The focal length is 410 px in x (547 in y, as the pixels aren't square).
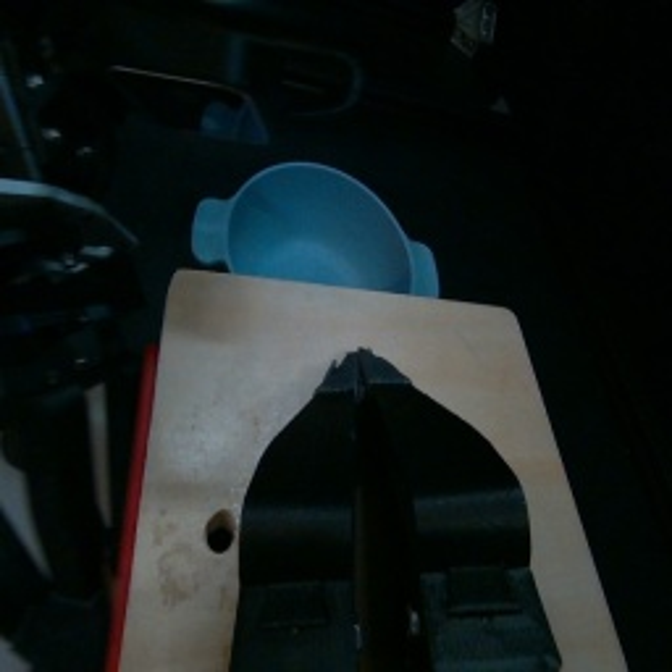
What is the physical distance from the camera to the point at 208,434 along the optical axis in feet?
0.419

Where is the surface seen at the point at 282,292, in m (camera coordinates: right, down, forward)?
(-0.021, -0.013, 0.160)

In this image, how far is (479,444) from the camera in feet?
0.282

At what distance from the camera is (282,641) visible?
0.066 meters

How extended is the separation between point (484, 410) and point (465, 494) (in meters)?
0.093

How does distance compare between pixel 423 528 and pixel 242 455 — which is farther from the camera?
pixel 242 455

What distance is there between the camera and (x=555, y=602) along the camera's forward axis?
0.135 meters

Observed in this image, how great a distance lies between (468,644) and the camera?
2.54 inches

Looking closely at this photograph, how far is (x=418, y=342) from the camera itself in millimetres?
166

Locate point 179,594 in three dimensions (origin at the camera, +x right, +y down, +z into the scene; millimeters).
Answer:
(-41, 51, 107)

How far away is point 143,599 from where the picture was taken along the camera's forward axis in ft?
0.342

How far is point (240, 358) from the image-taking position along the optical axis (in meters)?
0.143

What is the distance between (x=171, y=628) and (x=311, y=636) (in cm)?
5.6

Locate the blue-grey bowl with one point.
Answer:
(313, 227)

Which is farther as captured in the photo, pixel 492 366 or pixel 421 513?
pixel 492 366

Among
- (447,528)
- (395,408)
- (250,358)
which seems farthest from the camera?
(250,358)

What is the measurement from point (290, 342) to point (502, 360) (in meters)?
0.090

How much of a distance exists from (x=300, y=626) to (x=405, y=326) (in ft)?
0.371
